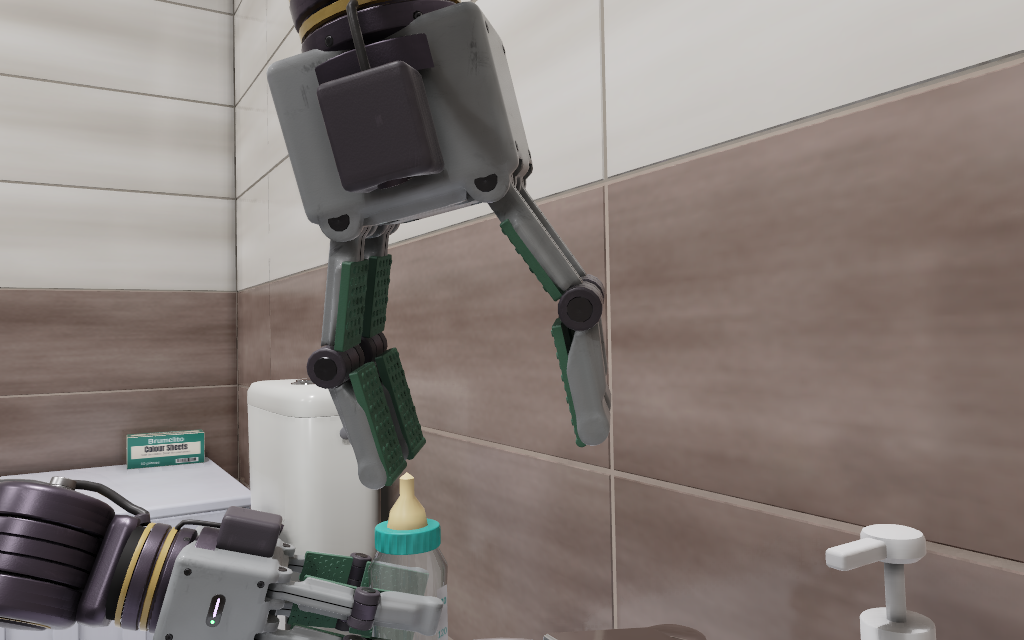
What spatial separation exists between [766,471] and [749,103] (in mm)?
249

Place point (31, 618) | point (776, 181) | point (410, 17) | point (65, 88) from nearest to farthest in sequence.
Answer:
point (410, 17) → point (31, 618) → point (776, 181) → point (65, 88)

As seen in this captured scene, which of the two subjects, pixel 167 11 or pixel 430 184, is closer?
pixel 430 184

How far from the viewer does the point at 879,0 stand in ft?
1.385

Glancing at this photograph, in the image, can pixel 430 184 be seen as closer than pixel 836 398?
Yes

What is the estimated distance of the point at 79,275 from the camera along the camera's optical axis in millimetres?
1786

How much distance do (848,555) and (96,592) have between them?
0.414 meters

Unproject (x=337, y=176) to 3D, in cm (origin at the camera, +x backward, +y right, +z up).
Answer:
(-26.2, -6.2, 5.1)

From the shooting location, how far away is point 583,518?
0.665 m

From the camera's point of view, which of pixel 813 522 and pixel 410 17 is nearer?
pixel 410 17

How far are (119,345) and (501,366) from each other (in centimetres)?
141.6

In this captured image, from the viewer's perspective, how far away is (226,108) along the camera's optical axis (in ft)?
6.478

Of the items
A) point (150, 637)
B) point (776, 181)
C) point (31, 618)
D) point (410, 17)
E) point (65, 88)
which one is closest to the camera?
point (410, 17)

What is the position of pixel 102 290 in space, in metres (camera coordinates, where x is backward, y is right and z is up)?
(-1.811, -1.008, 0.073)

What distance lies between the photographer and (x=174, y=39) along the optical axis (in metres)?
1.912

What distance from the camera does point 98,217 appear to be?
181.0 cm

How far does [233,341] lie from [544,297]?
4.834 ft

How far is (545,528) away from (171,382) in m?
1.478

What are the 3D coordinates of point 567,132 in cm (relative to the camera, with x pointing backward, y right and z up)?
(-68.3, 5.1, 17.4)

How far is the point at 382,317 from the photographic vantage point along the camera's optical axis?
0.318 metres

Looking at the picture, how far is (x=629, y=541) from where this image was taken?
0.611m

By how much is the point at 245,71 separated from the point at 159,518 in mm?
1126

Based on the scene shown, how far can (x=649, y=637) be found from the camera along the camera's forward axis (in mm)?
446
